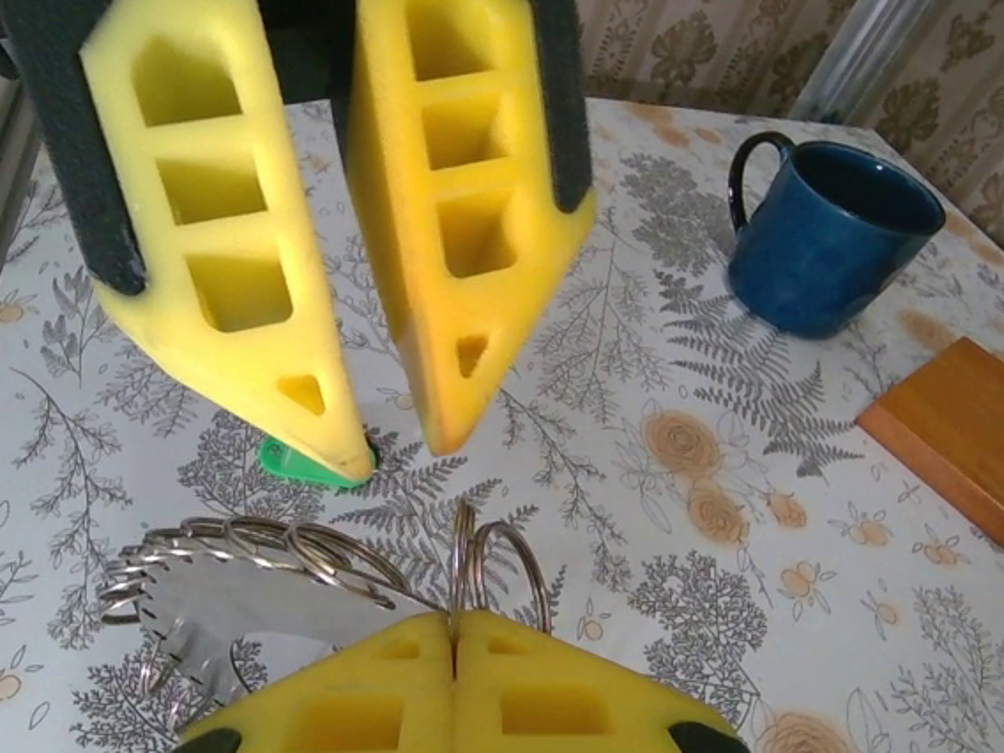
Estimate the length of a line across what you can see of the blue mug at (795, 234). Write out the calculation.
Physical size ≈ 11.2 cm
Opposite edges: (738, 296), (871, 154)
Apparent size = √((871 - 738)² + (296 - 154)²) = 195 px
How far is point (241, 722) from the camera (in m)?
0.065
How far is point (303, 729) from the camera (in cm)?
6.8
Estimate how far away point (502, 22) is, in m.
0.084
